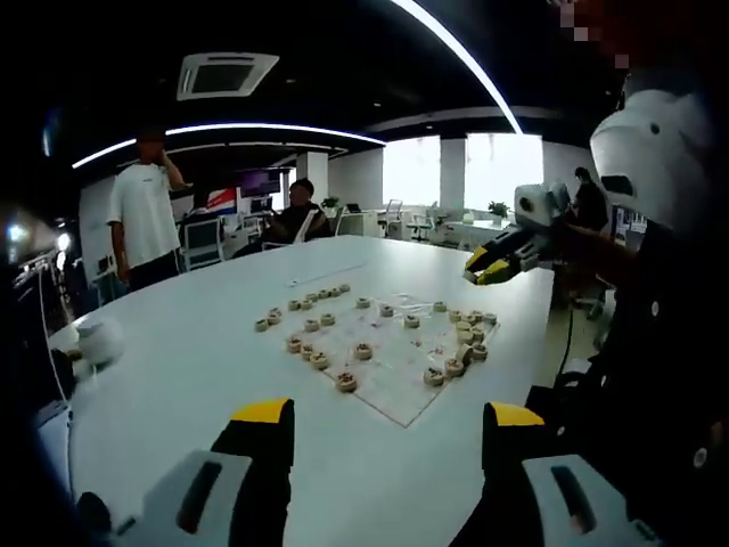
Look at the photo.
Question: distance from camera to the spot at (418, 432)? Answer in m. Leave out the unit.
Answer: 0.210

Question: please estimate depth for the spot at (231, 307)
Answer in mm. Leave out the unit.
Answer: 482

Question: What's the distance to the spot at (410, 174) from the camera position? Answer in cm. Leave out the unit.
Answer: 480.1

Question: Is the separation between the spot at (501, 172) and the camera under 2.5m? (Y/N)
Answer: N

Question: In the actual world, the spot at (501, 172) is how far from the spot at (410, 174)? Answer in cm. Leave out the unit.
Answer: 199.0

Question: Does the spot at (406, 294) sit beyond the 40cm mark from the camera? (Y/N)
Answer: Y

